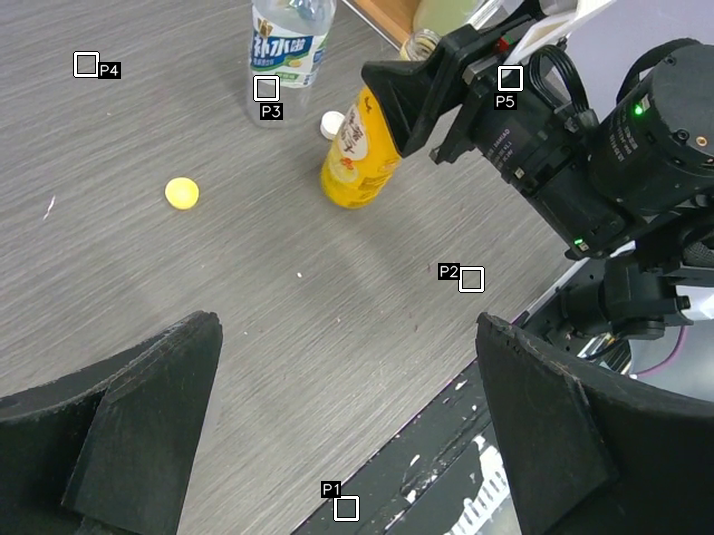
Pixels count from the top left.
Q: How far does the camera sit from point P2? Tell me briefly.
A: About 0.521 m.
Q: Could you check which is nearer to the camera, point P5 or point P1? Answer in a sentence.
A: Point P5 is closer.
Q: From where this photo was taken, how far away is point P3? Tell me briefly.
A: About 0.423 m from the camera.
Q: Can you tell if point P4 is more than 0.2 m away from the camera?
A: Yes
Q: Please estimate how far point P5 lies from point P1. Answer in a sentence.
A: I'd say 0.385 m.
